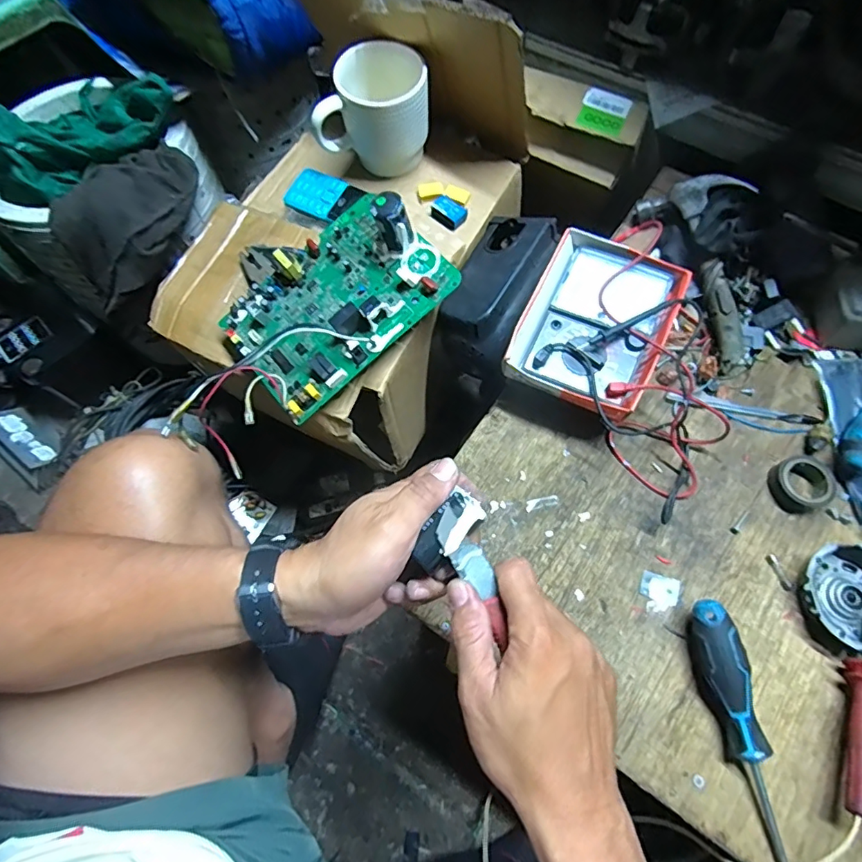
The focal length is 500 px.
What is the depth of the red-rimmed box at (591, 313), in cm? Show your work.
Opposite edges: (625, 245), (563, 400)
Physical size ~ 16.2 cm
Size in the image = sqrt((625 - 563)**2 + (400 - 245)**2) = 167 px
Depth = focal length * physical size / size in the image = 500 * 16.2 / 167 = 48.5 cm
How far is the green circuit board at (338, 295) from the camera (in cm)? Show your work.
Opposite edges: (233, 358), (404, 208)
Physical size ~ 21.3 cm
Size in the image = sqrt((404 - 233)**2 + (358 - 208)**2) = 227 px
Depth = focal length * physical size / size in the image = 500 * 21.3 / 227 = 46.9 cm
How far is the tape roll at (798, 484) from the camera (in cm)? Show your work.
Opposite edges: (767, 485), (837, 485)
Physical size ~ 6.5 cm
Size in the image = 837 - 767 = 70 px
Depth = focal length * physical size / size in the image = 500 * 6.5 / 70 = 46.4 cm
